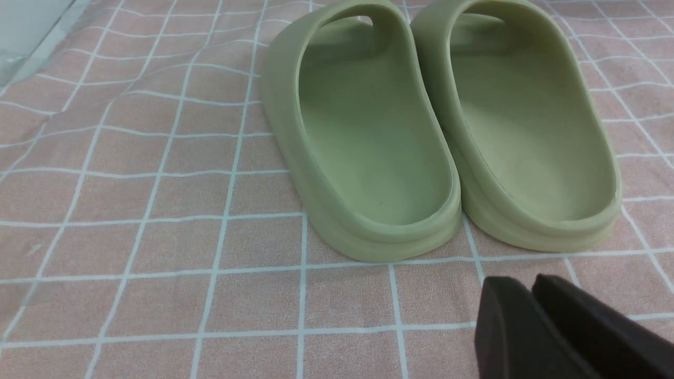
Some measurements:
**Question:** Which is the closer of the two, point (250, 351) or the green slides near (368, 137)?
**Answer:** point (250, 351)

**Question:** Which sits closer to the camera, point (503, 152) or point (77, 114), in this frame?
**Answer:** point (503, 152)

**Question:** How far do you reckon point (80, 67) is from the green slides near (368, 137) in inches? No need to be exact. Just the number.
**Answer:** 11

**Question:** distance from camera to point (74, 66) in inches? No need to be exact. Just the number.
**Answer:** 16

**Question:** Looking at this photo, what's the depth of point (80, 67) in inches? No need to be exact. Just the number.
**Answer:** 16

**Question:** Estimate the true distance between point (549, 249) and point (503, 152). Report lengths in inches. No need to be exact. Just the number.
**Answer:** 3

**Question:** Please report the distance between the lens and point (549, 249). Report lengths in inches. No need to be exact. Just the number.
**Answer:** 10

